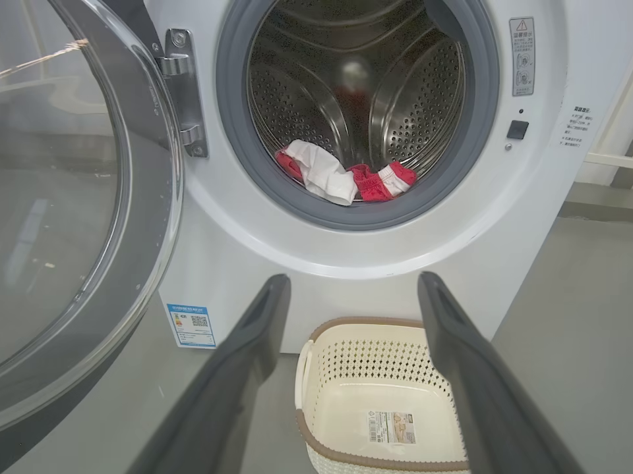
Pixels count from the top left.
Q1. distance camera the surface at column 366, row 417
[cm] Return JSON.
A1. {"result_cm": 54.6}

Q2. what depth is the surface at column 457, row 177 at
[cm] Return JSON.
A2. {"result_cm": 43.3}

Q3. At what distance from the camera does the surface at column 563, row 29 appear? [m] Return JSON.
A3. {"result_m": 0.321}

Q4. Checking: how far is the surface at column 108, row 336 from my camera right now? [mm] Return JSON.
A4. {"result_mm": 265}

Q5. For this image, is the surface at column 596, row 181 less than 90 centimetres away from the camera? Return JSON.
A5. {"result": false}

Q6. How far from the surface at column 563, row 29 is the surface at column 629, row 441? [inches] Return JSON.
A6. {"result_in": 27.8}

